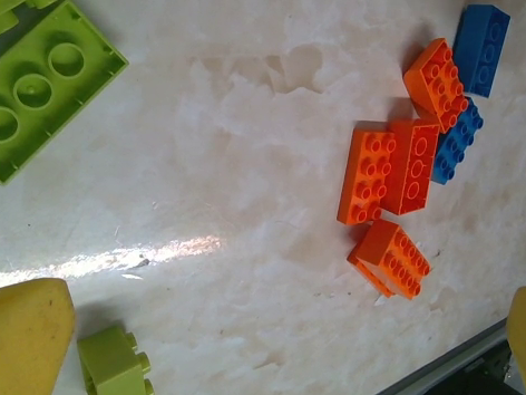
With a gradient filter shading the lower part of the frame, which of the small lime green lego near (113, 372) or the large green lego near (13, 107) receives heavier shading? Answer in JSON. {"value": "the small lime green lego"}
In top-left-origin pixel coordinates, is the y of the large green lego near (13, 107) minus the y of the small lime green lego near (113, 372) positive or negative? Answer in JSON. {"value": "negative"}
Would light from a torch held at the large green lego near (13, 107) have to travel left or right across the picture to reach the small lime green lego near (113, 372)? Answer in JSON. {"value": "right"}
